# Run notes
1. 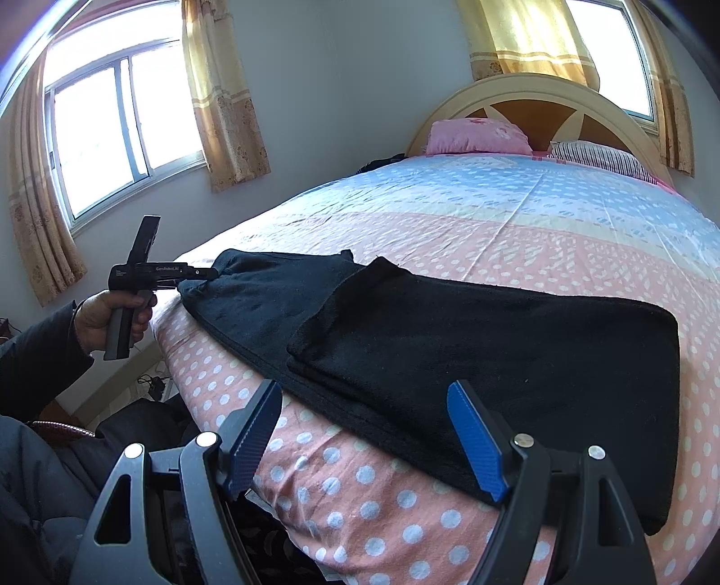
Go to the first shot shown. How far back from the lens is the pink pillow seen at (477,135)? 45.2 inches
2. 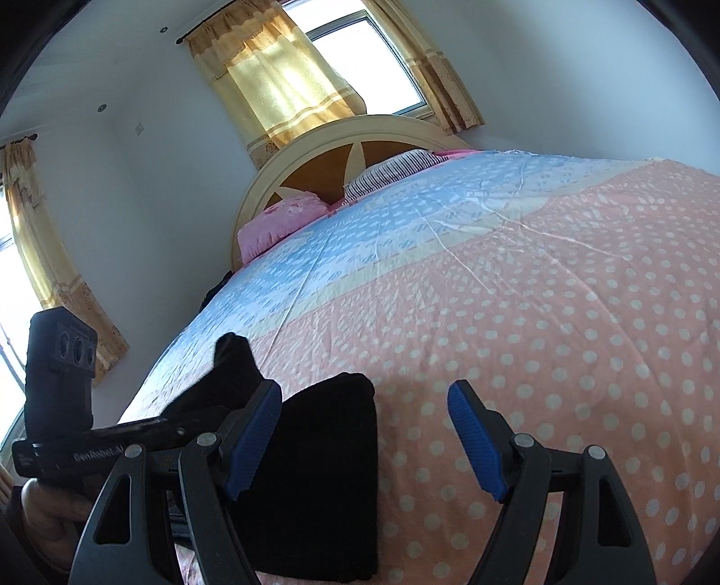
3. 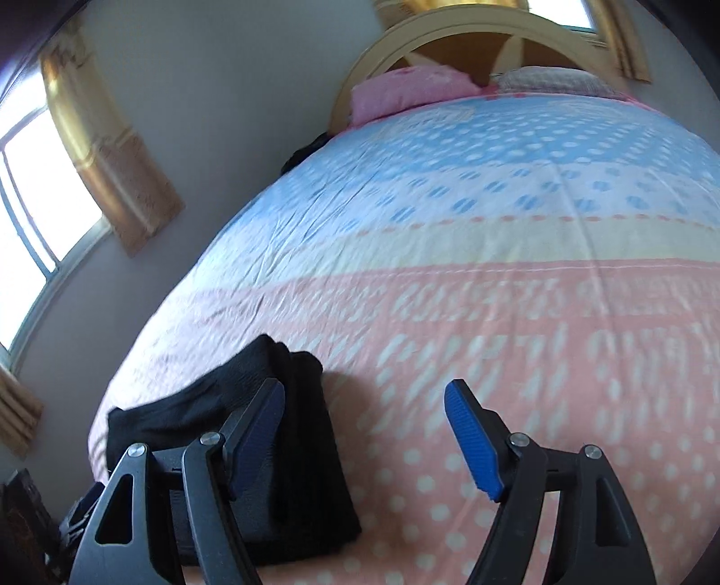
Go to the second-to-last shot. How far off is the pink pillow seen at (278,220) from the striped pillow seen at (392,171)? 27.7 inches
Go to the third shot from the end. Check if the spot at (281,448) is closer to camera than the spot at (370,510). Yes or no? no
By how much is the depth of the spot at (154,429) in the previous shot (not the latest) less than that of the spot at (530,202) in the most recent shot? 5.0 inches
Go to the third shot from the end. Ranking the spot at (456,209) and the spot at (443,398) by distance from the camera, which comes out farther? the spot at (456,209)
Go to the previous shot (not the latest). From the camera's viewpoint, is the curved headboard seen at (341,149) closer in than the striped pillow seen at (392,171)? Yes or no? no
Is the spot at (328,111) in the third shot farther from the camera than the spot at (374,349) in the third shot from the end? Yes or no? yes
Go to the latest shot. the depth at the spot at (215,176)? 53.3 inches
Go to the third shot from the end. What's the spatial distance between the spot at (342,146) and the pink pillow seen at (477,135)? 47.6 inches
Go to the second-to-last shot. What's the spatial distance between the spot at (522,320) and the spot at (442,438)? 4.4 inches
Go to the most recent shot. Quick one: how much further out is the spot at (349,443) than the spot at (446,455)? 1.1 inches
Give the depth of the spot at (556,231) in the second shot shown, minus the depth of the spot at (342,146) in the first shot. -67.4 inches
